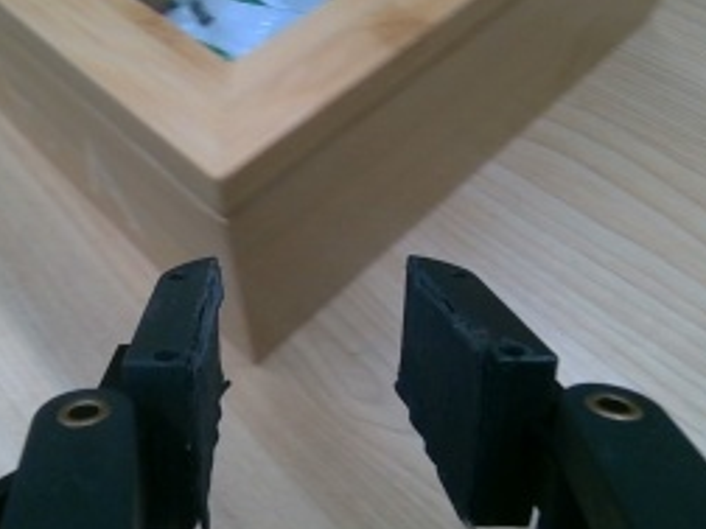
Input: Estimate how far point (701, 264) lies from point (214, 292) in the physical scene.
a) 3.7 inches
b) 7.1 inches
Output: b
Input: please estimate depth for point (289, 488)
a) 6.5 inches
b) 3.4 inches
Output: a
Input: What's the distance to point (197, 93) from the camera position?
a) 42.2 inches
b) 20.6 inches
c) 10.0 inches
d) 4.9 inches
Output: d
Input: Estimate the true distance between point (581, 278) and point (684, 155).
a) 2.8 inches
b) 1.2 inches
c) 1.8 inches
d) 0.8 inches
Output: a
